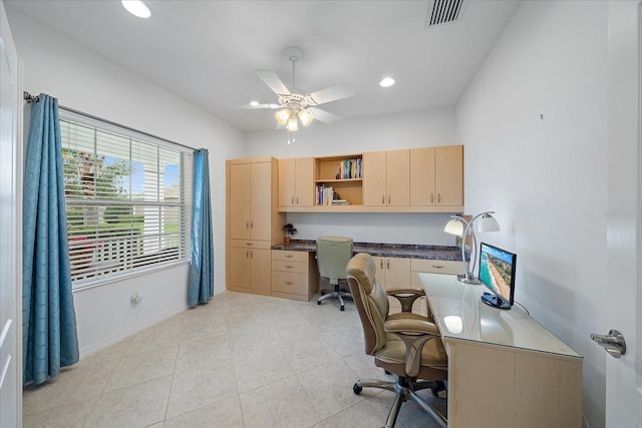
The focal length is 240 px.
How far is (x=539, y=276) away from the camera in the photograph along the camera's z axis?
1473 millimetres

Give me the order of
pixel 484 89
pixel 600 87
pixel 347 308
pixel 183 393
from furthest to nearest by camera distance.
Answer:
pixel 347 308, pixel 484 89, pixel 183 393, pixel 600 87

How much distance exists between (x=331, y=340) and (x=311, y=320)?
0.51m

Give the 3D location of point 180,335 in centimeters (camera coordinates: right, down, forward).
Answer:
(-151, 130, 253)

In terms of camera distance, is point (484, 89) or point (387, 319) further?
point (484, 89)

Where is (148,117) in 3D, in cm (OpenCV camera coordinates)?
(-197, -110, 270)

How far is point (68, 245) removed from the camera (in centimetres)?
199

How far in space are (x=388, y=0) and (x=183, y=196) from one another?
3.19 meters

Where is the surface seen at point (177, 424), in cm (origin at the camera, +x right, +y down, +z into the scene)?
(-90, 131, 147)

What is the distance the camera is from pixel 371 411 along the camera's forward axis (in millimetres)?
1574

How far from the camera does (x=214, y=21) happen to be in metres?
1.84

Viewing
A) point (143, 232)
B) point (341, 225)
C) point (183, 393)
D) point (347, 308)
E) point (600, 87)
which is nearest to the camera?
point (600, 87)

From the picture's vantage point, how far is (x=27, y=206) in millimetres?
1695

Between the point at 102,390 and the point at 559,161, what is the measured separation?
132 inches

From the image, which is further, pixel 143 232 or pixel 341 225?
pixel 341 225

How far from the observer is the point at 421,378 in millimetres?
1390

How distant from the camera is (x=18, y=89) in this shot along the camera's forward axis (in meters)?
1.25

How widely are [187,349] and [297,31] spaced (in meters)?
3.03

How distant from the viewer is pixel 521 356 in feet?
3.48

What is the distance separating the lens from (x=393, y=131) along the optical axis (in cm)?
361

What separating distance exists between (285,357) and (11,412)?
159 centimetres

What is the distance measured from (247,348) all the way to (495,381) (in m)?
2.02

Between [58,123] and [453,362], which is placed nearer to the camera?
[453,362]
